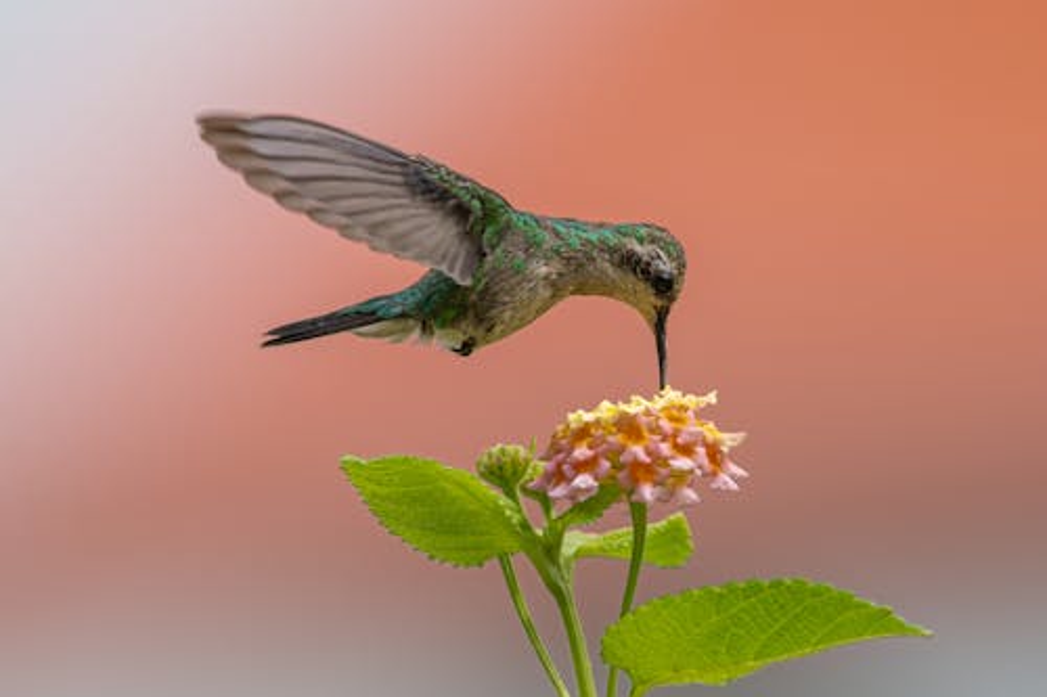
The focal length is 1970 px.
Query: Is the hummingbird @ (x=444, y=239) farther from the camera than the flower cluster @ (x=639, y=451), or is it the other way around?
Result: the hummingbird
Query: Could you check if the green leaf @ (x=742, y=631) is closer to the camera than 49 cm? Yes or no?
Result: yes
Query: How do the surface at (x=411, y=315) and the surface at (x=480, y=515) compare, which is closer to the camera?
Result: the surface at (x=480, y=515)
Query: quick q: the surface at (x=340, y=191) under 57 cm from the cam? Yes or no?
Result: yes
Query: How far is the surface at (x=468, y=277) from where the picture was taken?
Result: around 34.9 cm
